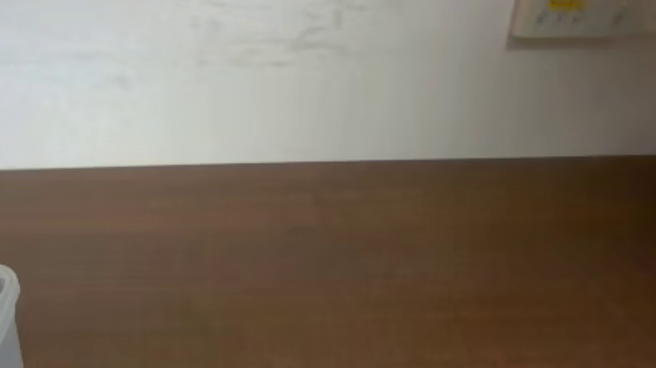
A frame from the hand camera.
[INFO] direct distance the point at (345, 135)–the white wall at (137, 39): 255 mm
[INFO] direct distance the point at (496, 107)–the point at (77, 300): 509 mm
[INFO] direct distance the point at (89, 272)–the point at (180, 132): 231 mm
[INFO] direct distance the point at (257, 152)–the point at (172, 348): 323 mm
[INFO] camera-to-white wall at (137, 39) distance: 550 mm
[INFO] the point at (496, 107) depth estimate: 669 mm
